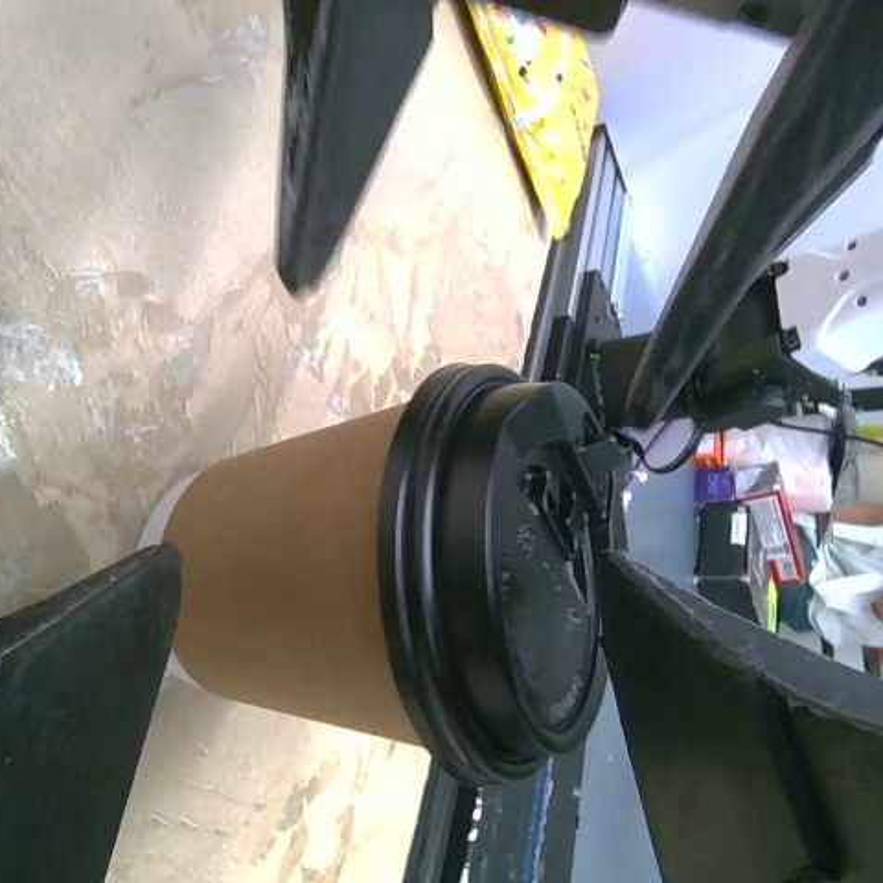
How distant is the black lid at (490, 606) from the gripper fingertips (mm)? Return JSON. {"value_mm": 37}
